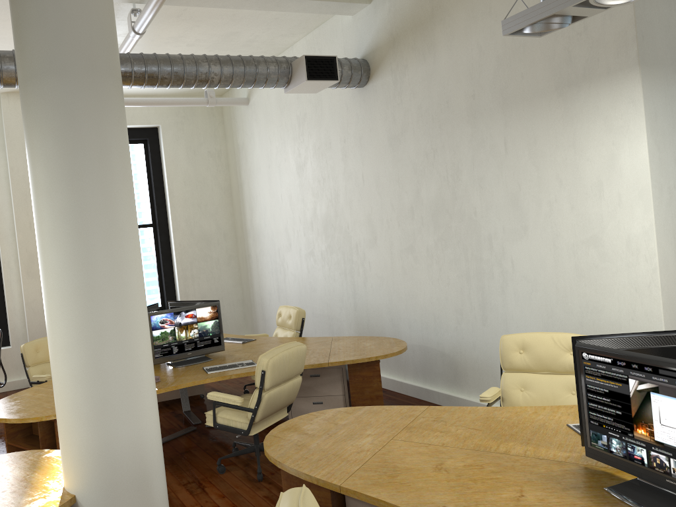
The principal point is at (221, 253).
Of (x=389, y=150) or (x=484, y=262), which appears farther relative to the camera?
(x=389, y=150)

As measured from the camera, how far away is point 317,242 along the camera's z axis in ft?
25.9

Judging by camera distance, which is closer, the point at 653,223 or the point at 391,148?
the point at 653,223

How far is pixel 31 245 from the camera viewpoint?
8799 mm

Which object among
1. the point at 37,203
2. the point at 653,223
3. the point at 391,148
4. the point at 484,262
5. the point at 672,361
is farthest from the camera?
the point at 391,148

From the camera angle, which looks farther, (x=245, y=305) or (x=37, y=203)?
(x=245, y=305)

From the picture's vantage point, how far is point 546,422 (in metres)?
3.16

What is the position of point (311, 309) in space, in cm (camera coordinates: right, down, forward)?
(127, 79, 820)

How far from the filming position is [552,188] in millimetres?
4606

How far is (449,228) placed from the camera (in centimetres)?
565

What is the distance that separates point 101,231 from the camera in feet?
9.23

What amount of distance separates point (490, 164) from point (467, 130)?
41 centimetres

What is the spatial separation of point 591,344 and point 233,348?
413 centimetres

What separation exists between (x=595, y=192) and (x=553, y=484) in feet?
8.80

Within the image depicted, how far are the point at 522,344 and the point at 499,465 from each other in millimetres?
1735

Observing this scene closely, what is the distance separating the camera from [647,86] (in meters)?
3.94

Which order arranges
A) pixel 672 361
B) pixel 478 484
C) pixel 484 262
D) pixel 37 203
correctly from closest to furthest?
pixel 672 361, pixel 478 484, pixel 37 203, pixel 484 262

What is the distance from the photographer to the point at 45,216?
2.83m

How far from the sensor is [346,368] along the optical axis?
5803 millimetres

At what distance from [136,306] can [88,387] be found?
446 mm

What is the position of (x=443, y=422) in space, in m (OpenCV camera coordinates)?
(1.26, 0.96, 3.32)

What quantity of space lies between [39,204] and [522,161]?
3940mm

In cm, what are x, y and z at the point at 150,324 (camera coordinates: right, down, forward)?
(-67, 68, 561)
